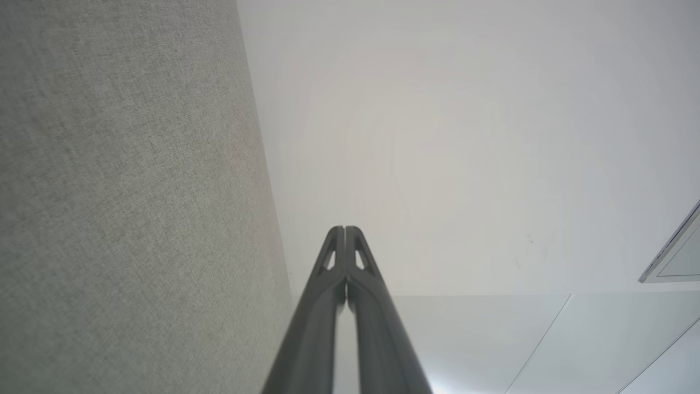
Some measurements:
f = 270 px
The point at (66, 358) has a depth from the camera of 12.6 cm.
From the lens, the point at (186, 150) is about 21.0 cm away.
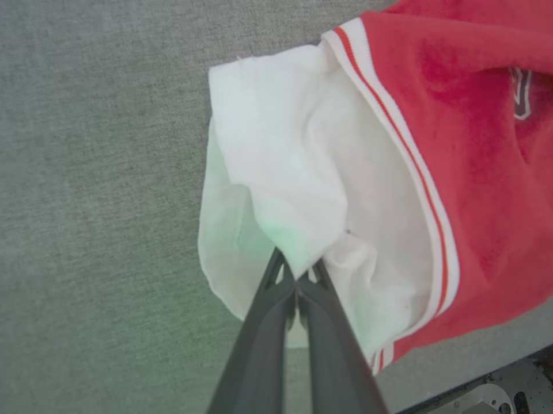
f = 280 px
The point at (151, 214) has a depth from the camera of 13.5 cm.
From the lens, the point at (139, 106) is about 13.5 cm away.
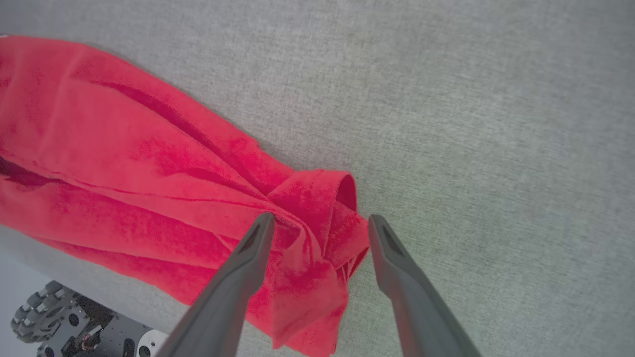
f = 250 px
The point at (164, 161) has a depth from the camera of 13.0 cm.
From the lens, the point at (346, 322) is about 14.0 cm away.
